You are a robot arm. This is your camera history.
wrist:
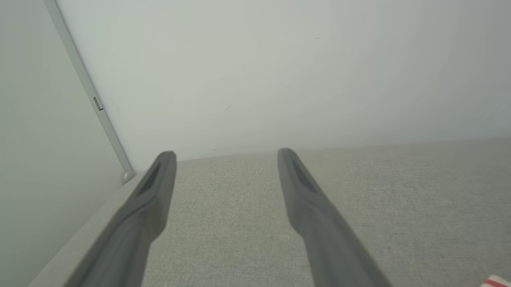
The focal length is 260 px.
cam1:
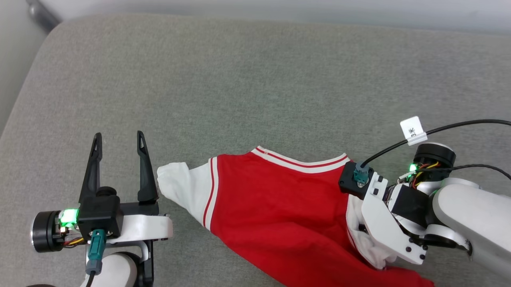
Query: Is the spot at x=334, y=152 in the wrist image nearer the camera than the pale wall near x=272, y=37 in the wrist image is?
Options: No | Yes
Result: Yes
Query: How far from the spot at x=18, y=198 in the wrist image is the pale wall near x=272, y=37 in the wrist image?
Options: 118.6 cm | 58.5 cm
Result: 58.5 cm
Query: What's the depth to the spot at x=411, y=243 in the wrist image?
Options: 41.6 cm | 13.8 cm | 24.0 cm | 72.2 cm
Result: 24.0 cm
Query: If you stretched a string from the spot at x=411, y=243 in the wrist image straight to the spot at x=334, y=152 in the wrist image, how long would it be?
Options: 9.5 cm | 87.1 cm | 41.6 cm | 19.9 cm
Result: 19.9 cm
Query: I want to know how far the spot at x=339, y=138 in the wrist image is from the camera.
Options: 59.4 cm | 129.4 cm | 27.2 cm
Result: 59.4 cm
